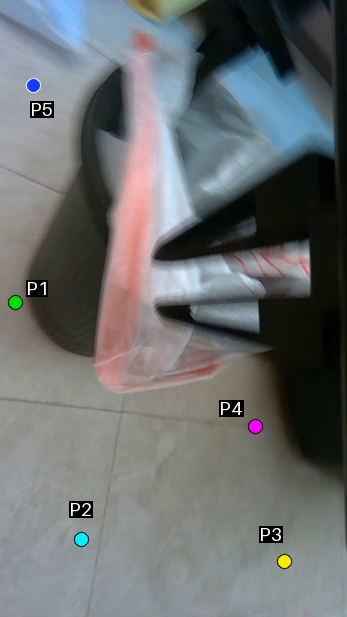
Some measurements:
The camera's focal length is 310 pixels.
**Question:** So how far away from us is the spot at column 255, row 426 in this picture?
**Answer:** Looking through the camera, the spot at column 255, row 426 is about 632mm away.

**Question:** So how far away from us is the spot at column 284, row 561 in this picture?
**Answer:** The distance from the camera to the spot at column 284, row 561 comes out to 609mm.

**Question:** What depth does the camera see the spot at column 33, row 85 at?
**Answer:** Looking through the camera, the spot at column 33, row 85 is about 474mm away.

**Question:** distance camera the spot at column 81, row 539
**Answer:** The range from the camera to the spot at column 81, row 539 is 420mm.

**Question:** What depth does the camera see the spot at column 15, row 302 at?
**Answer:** From the look of it, the spot at column 15, row 302 is 418mm from the camera.

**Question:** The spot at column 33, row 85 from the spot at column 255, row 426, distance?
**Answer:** The distance of the spot at column 33, row 85 from the spot at column 255, row 426 is about 711mm.

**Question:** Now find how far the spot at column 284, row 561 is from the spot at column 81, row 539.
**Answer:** Straight-line distance, the spot at column 81, row 539 to the spot at column 284, row 561: 430mm.

